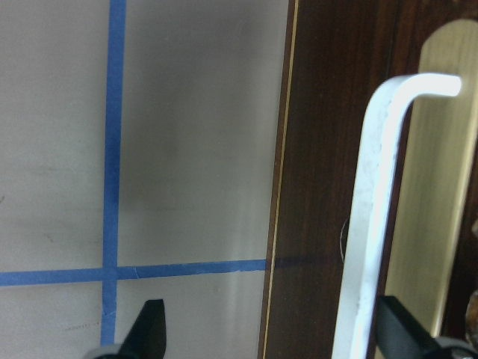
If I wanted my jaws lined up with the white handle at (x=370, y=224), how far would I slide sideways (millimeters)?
That's 36mm right.

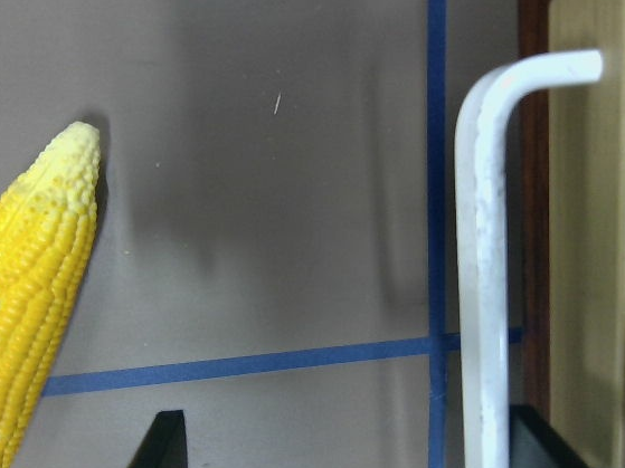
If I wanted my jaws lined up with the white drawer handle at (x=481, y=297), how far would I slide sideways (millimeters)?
That's 33mm right.

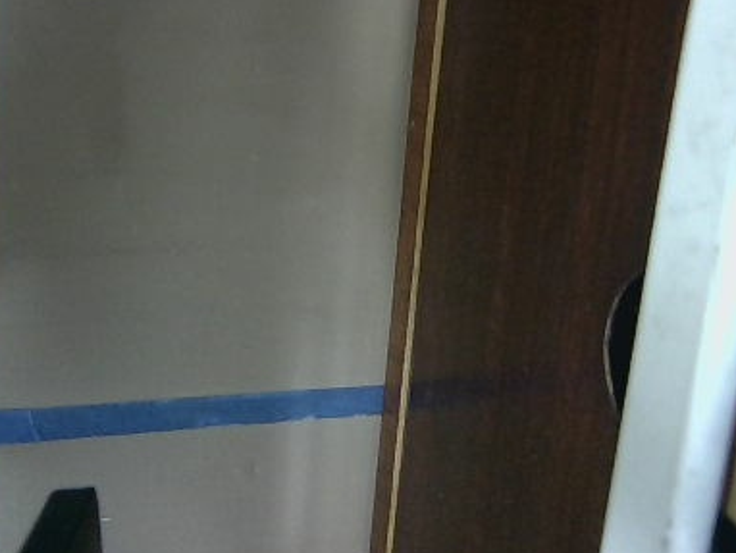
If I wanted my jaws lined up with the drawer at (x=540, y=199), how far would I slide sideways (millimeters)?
That's 44mm right.

